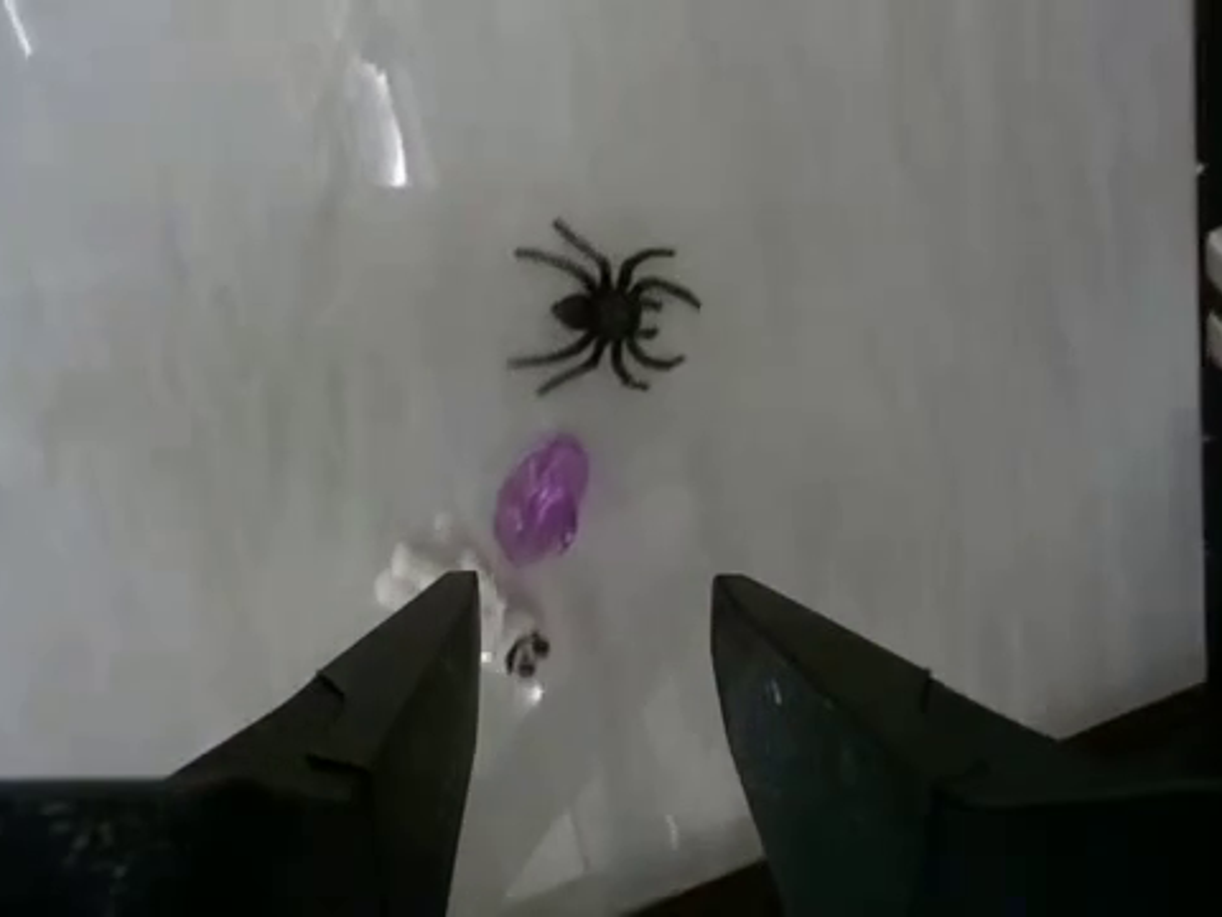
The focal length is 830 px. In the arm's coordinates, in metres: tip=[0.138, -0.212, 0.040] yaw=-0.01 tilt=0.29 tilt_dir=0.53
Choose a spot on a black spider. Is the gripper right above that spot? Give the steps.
Black spider: pixel (599, 309)
Where the gripper would land: (523, 526)
Gap right in the image ~ 0.014 m
Gap up in the image ~ 0.038 m
Image right, in the arm's axes = (cos(yaw), sin(yaw)) = (cos(-0.01), sin(-0.01)) = (1.000, -0.010)
Image up, in the arm's axes = (-sin(yaw), cos(yaw)) = (0.010, 1.000)
Move = gap right * image right + gap up * image up = 0.014 * (1.000, -0.010) + 0.038 * (0.010, 1.000) = (0.014, 0.038) m
Target = tip + move = (0.138, -0.212) + (0.014, 0.038) = (0.152, -0.174) m
Length of the move = sqrt(0.014**2 + 0.038**2) = 0.040 m
Lined up (within 0.02 m)? 0.040 >= 0.02, so no
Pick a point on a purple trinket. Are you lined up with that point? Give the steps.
Purple trinket: pixel (543, 492)
Where the gripper would land: (523, 526)
Gap right in the image ~ 0.004 m
Gap up in the image ~ 0.006 m
Image right, in the arm's axes = (cos(yaw), sin(yaw)) = (cos(-0.01), sin(-0.01)) = (1.000, -0.010)
Image up, in the arm's axes = (-sin(yaw), cos(yaw)) = (0.010, 1.000)
Move = gap right * image right + gap up * image up = 0.004 * (1.000, -0.010) + 0.006 * (0.010, 1.000) = (0.004, 0.006) m
Target = tip + move = (0.138, -0.212) + (0.004, 0.006) = (0.142, -0.206) m
Length of the move = sqrt(0.004**2 + 0.006**2) = 0.007 m
Lined up (within 0.02 m)? 0.007 < 0.02, so yes
